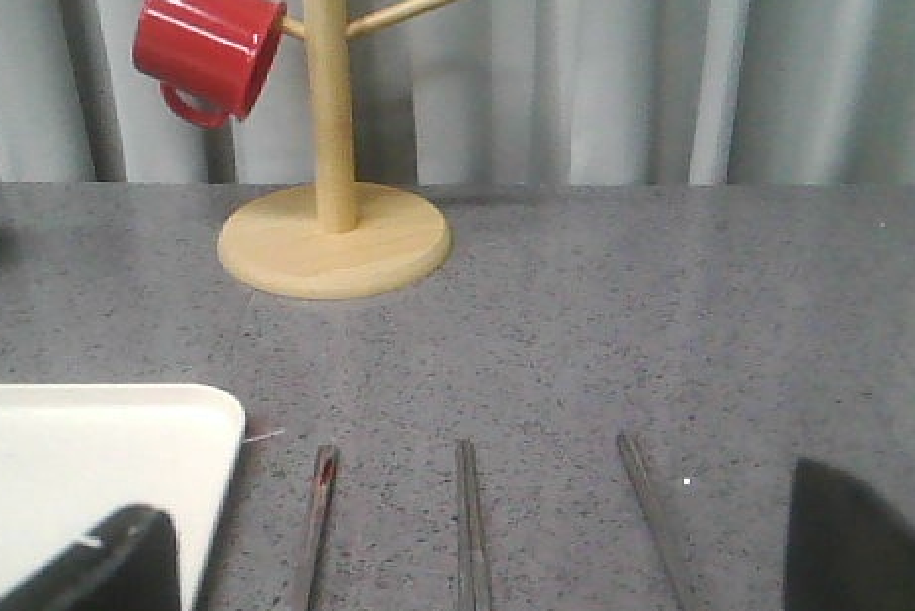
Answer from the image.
camera to the fork handle located at (329, 457) distance pls
Reply in plain English.
The depth is 44.8 centimeters.
What's the sideways correction so the jaws line up with the fork handle located at (329, 457)? Reply in plain English.
7.0 centimeters left.
